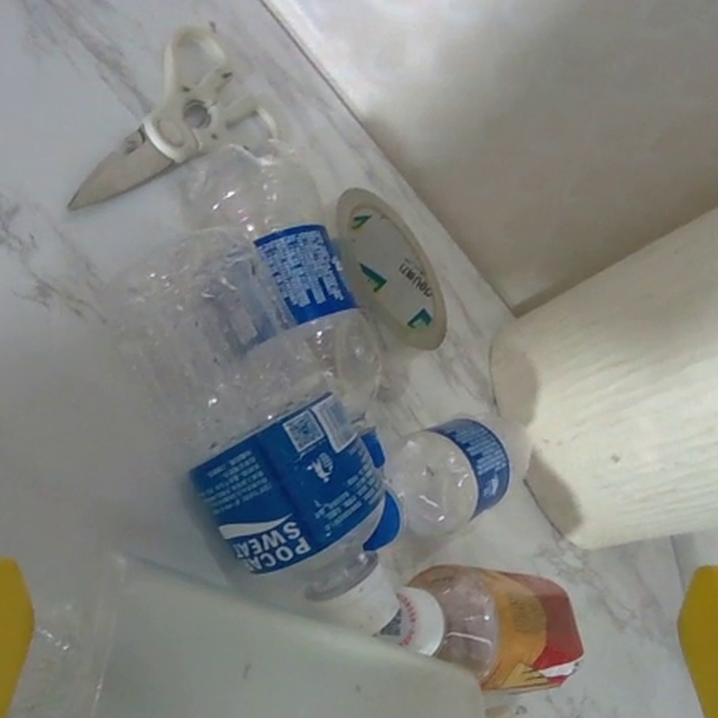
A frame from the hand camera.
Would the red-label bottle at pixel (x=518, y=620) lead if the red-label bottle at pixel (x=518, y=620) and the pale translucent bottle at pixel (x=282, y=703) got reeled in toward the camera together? no
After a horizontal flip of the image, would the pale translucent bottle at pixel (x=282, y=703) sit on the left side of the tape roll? no
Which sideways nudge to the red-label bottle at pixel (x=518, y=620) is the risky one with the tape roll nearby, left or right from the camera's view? left
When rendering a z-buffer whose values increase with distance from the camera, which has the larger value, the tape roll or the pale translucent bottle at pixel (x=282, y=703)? the tape roll
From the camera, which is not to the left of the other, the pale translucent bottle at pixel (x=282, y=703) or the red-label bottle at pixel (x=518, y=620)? the red-label bottle
